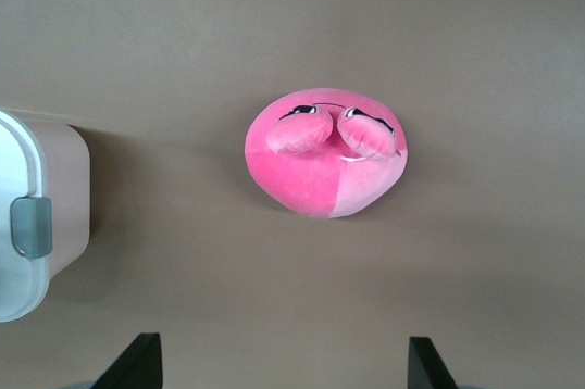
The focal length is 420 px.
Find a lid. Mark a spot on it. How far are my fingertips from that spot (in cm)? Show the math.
Where the fingertips would meet: pixel (289, 347), depth ≈ 16.4 cm
Lid: pixel (8, 205), depth ≈ 42.7 cm
Ahead = object depth − fingertip depth = 42.7 − 16.4 = 26.3 cm
Right of the fingertips ≈ -30.5 cm
Down from the fingertips ≈ -4.8 cm
Distance = √(ahead² + right² + down²) = √(26.3² + (-30.5)² + (-4.8)²) = 40.6 cm
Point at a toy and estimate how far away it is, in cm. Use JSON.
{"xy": [325, 149], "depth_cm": 41.0}
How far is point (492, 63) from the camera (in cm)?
52.8
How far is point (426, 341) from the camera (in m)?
0.134
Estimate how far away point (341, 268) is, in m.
0.588
